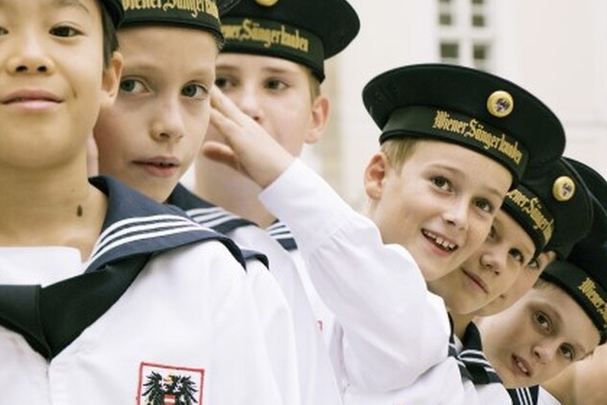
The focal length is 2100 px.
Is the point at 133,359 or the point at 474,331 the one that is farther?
the point at 474,331

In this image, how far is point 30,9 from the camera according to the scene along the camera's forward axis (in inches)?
77.2

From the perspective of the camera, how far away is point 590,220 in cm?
358

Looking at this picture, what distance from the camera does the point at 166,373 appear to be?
1920 millimetres

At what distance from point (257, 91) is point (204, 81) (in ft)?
1.31

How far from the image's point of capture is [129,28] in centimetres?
249

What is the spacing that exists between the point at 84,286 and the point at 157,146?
561 millimetres

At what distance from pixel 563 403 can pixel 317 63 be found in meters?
1.15

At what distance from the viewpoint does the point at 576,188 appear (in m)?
3.51

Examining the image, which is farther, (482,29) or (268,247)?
(482,29)

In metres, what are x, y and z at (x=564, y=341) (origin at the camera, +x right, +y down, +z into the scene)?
(0.46, 0.24, 3.67)

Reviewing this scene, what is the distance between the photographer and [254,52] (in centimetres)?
292

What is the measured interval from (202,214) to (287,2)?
18.2 inches

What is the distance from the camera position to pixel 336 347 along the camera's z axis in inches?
115

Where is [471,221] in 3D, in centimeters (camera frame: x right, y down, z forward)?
(25, 3, 311)

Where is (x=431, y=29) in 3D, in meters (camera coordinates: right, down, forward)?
(0.32, -0.43, 5.23)

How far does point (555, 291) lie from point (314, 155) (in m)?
1.52

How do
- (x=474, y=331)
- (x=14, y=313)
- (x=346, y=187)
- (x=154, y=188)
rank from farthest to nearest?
(x=346, y=187) > (x=474, y=331) > (x=154, y=188) > (x=14, y=313)

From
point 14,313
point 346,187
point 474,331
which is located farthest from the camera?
point 346,187

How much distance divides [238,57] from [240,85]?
0.04 metres

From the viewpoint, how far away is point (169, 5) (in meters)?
2.50

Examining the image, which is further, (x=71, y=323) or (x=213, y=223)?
(x=213, y=223)

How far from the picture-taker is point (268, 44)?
2919mm
